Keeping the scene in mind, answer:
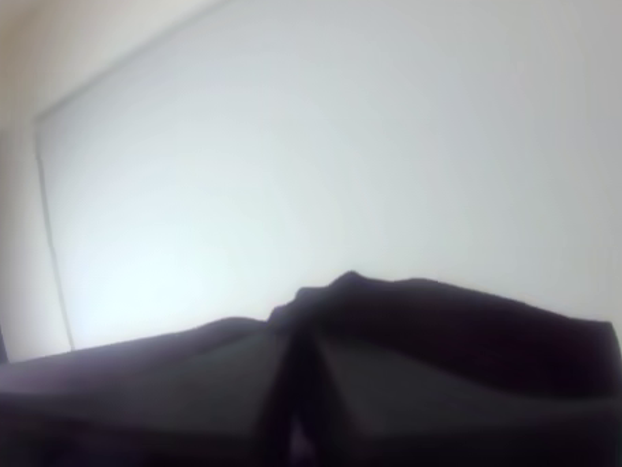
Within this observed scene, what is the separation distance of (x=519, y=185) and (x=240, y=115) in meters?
0.539

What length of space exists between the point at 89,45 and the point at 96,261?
55.2cm

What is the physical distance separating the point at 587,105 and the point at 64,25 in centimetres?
127.2

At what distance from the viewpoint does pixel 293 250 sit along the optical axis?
878 mm

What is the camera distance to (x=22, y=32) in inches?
45.43

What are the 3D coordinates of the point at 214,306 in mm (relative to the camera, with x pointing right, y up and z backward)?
(-198, -152, -948)

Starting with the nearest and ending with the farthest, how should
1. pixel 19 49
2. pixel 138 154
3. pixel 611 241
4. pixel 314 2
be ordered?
pixel 611 241
pixel 314 2
pixel 138 154
pixel 19 49

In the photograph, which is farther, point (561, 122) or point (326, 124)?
point (326, 124)

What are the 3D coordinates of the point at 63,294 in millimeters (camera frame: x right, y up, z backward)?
(-659, -168, -1121)

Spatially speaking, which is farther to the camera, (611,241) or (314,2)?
(314,2)

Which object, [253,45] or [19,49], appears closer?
[253,45]

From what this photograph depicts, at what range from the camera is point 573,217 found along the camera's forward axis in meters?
0.697

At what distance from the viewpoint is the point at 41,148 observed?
113.0 cm

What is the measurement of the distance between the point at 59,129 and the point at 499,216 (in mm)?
1076

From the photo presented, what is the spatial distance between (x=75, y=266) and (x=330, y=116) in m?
0.755

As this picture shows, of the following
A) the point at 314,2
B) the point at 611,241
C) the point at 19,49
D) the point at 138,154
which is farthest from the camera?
the point at 19,49

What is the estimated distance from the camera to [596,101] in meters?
0.665

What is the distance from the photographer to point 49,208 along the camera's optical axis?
1.126 metres

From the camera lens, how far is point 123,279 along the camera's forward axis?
3.398ft

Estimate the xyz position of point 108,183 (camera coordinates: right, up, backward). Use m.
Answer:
(-0.480, 0.115, -1.036)

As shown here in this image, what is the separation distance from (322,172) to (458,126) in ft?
0.848

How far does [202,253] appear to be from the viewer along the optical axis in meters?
0.949

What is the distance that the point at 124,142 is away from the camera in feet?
3.314
